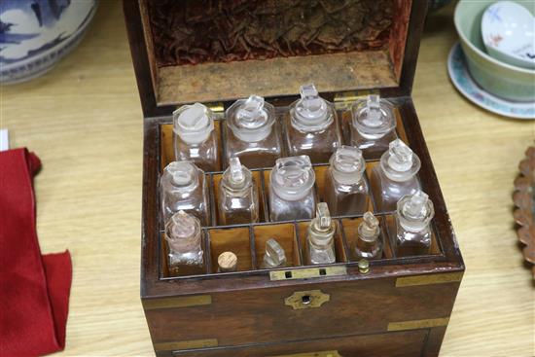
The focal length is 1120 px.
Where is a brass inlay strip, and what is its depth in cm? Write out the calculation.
Position in the image: (308, 272)
Opposite edges: (269, 276), (346, 269)
Span in the image = √((346 − 269)² + (276 − 269)²) = 77 px
Physical span ≈ 5.8 cm
Depth = focal length × physical span ÷ span in the image = 1120 × 5.8 ÷ 77 = 84.4 cm
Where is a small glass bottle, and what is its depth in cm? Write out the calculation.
Position in the image: (312, 126)
Opposite edges: (306, 85), (317, 162)
Span in the image = √((317 − 306)² + (162 − 85)²) = 78 px
Physical span ≈ 6.6 cm
Depth = focal length × physical span ÷ span in the image = 1120 × 6.6 ÷ 78 = 94.8 cm
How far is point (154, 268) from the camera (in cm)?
86.1
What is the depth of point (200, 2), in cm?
100.3
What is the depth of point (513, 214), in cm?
103.0
